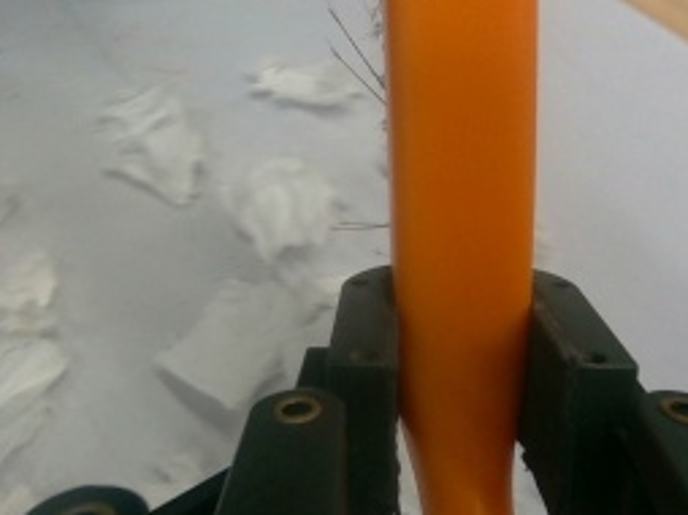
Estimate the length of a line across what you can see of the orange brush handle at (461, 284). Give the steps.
Actual size ~ 2.0 cm
Edge pixels: (396, 284), (529, 284)
Size in the image = 529 - 396 = 133 px
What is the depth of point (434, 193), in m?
0.08
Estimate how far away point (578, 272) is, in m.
0.26
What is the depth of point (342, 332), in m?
0.08
